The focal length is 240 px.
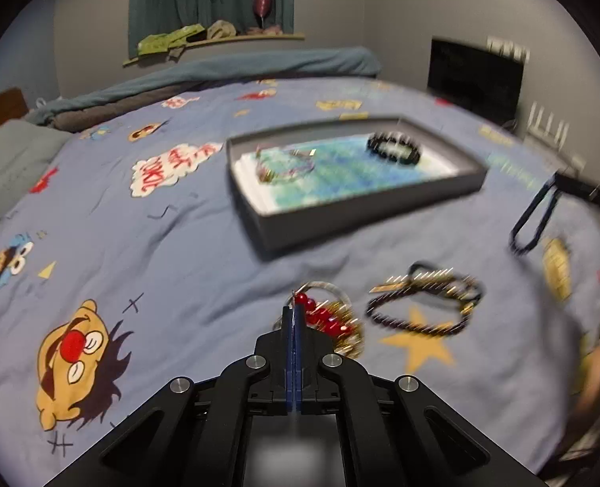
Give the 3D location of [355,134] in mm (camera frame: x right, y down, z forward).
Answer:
(88, -172, 352)

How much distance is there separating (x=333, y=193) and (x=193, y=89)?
3.191 feet

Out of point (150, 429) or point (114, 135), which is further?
point (114, 135)

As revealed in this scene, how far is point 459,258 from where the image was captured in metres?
0.178

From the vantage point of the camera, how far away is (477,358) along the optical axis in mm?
117

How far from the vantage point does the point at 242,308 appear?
154mm

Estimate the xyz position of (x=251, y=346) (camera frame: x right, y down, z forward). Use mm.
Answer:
(-29, 62, 135)

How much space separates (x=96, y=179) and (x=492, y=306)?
1.788 ft

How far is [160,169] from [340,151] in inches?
10.03

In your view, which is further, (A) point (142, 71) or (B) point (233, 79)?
(A) point (142, 71)

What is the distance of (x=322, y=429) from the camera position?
0.097 meters

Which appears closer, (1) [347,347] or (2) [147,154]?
(1) [347,347]

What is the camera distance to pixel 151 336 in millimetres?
130

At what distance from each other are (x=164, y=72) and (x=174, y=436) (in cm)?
121.0

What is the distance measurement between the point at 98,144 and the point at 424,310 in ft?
2.497

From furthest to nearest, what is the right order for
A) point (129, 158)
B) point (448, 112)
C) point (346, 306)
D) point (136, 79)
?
point (136, 79) → point (448, 112) → point (129, 158) → point (346, 306)

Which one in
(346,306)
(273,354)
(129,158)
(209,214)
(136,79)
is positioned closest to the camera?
(273,354)

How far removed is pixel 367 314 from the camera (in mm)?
153

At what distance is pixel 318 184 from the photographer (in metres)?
0.258

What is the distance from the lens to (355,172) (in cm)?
27.6

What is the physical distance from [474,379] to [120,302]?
9.98 inches

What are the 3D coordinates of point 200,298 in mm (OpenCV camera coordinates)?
(-69, 38, 156)

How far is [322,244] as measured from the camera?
19.2 cm
